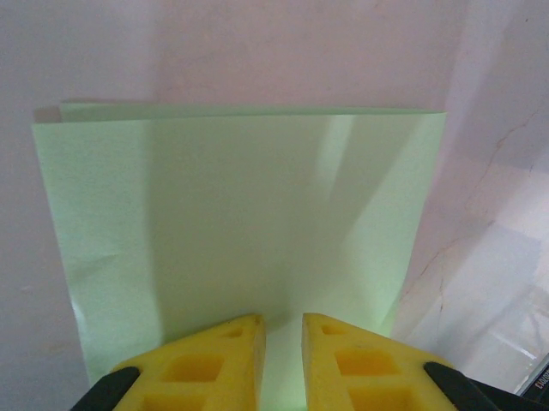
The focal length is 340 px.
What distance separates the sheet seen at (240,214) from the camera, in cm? 7.8 cm.
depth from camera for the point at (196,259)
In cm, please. 7.5 cm.
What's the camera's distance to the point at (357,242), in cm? 10.5 cm.
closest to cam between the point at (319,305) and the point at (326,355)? The point at (326,355).
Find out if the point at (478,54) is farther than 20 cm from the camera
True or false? False.
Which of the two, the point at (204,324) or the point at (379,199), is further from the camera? The point at (379,199).
